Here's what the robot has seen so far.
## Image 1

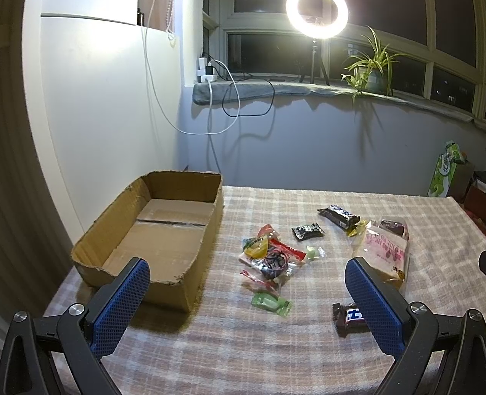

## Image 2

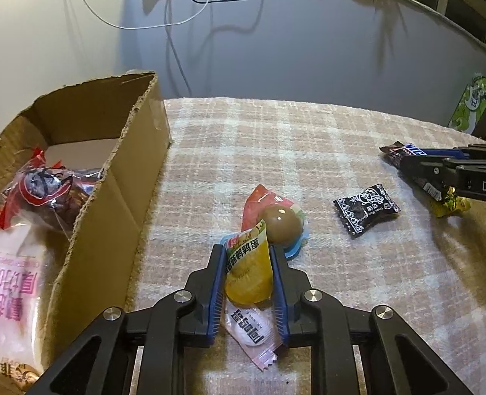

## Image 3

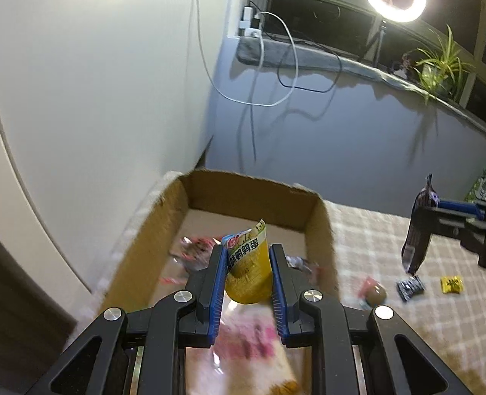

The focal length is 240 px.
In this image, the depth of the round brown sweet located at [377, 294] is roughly 21 cm.
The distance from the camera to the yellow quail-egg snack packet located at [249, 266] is 11 cm.
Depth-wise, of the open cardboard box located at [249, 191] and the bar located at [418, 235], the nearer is the bar.
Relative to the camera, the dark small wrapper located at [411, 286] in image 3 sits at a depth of 22 cm.
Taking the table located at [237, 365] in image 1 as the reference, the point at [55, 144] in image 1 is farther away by 6 cm.
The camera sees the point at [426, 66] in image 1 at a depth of 116 cm.
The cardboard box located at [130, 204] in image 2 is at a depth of 12 cm.
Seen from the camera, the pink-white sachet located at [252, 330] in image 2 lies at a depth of 10 cm.
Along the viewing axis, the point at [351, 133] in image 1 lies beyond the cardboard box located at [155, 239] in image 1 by 44 cm.
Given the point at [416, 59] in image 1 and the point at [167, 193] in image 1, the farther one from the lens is the point at [416, 59] in image 1.
